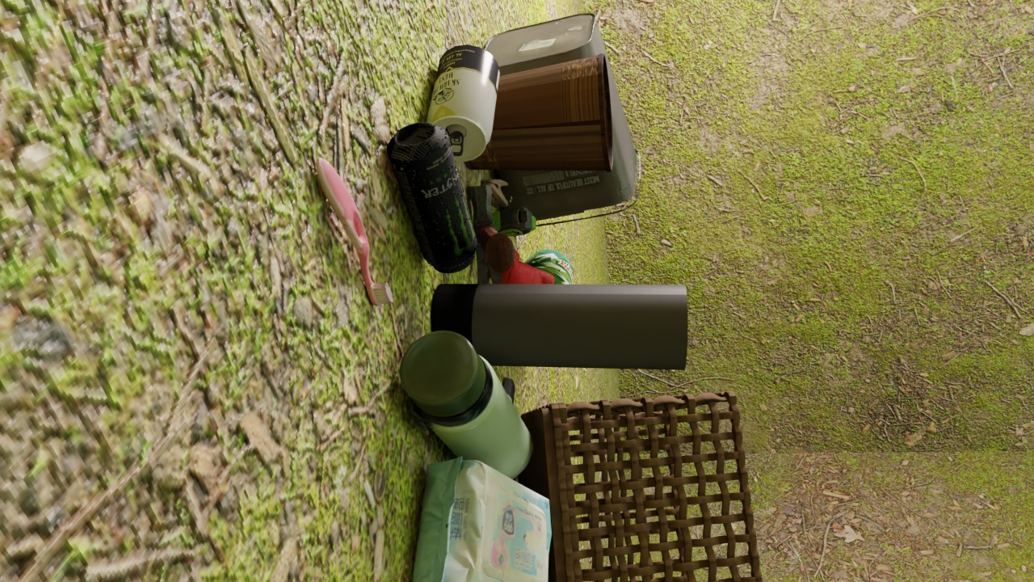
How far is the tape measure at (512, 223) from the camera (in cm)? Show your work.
Opposite edges: (492, 222), (536, 222)
Physical span across the line of sight: about 5.7 cm
Span in the image = 536 - 492 = 44 px
Focal length: about 740 px
Depth = focal length * physical span / span in the image = 740 * 5.7 / 44 = 95.9 cm
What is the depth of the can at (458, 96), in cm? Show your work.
Opposite edges: (473, 45), (456, 160)
Physical span across the line of sight: about 11.6 cm
Span in the image = sqrt((473 - 456)^2 + (160 - 45)^2) = 116 px
Depth = focal length * physical span / span in the image = 740 * 11.6 / 116 = 74.0 cm
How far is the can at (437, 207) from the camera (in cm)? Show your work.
Opposite edges: (412, 124), (454, 272)
Physical span across the line of sight: about 13.6 cm
Span in the image = sqrt((454 - 412)^2 + (272 - 124)^2) = 154 px
Depth = focal length * physical span / span in the image = 740 * 13.6 / 154 = 65.4 cm
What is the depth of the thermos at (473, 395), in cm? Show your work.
Opposite edges: (410, 345), (527, 464)
Physical span across the line of sight: about 15.5 cm
Span in the image = sqrt((527 - 410)^2 + (464 - 345)^2) = 167 px
Depth = focal length * physical span / span in the image = 740 * 15.5 / 167 = 68.7 cm
